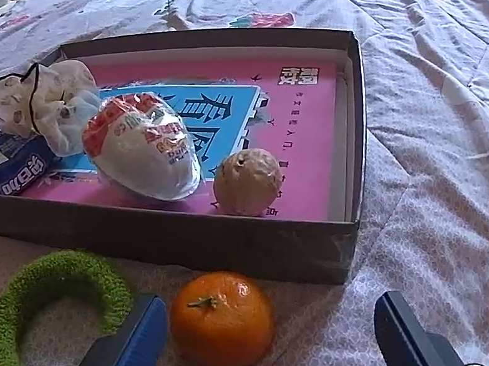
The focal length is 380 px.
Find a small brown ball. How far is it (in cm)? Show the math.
Position in the image: (247, 178)
Edge pixels: (213, 182), (281, 182)
Apparent span = 281 − 213 = 68 px
Physical span ≈ 3.1 cm
Depth = focal length × physical span ÷ apparent span = 380 × 3.1 ÷ 68 = 17.3 cm
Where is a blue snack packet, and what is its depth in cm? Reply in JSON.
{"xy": [4, 164], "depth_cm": 19.7}
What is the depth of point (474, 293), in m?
0.153
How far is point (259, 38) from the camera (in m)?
0.317
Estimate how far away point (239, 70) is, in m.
0.310
